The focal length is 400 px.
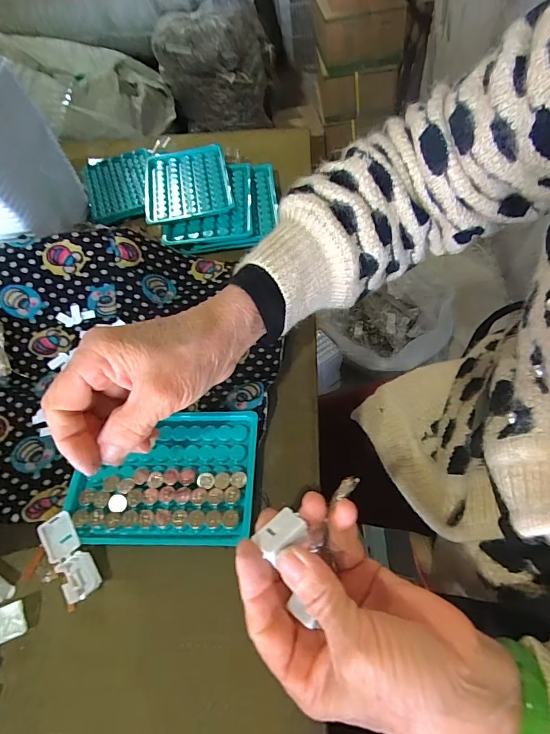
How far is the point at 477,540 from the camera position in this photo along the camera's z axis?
0.901 feet

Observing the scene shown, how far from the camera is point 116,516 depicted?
0.284m

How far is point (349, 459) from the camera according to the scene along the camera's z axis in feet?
1.675

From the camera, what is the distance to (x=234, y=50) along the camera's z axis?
1444mm

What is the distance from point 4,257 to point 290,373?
0.267 m

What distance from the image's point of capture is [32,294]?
365mm

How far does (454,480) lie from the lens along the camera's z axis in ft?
1.019

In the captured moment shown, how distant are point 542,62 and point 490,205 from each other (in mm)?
89

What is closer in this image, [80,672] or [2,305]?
[80,672]

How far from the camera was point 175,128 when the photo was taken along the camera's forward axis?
158.2 centimetres

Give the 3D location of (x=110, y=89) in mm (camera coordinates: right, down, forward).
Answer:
(-555, -955, 1375)

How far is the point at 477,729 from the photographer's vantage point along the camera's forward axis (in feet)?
0.566

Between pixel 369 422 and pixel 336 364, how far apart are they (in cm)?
67.4

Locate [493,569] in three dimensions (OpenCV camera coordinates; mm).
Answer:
(151, 138, 271)

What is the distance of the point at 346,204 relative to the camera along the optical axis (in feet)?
0.923

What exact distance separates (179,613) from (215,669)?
0.126ft

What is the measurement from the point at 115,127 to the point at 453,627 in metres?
1.725

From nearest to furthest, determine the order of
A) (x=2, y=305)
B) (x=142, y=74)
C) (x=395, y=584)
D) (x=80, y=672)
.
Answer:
(x=395, y=584) → (x=80, y=672) → (x=2, y=305) → (x=142, y=74)

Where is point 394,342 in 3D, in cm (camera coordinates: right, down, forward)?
(31.3, -6.5, 101.0)

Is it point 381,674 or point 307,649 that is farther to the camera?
point 307,649

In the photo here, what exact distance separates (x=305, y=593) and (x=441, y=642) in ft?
0.224

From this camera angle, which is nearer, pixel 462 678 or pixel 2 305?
pixel 462 678

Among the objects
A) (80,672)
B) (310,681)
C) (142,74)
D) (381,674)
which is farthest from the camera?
(142,74)
